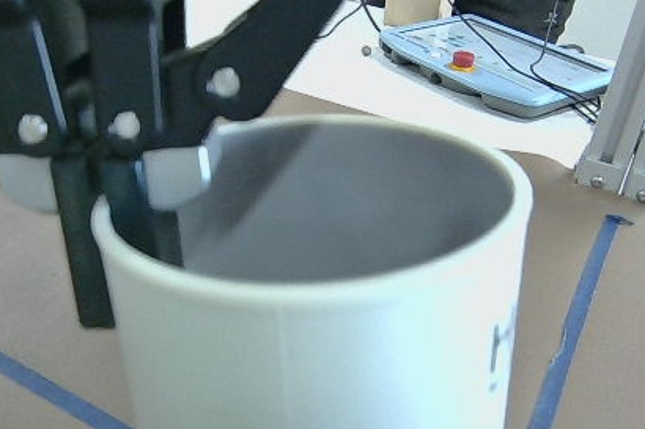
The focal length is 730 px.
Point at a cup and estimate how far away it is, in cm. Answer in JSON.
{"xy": [320, 362], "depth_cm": 10.0}
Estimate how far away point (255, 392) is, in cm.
10.4
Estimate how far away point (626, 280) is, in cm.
45.7
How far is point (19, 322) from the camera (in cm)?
38.1
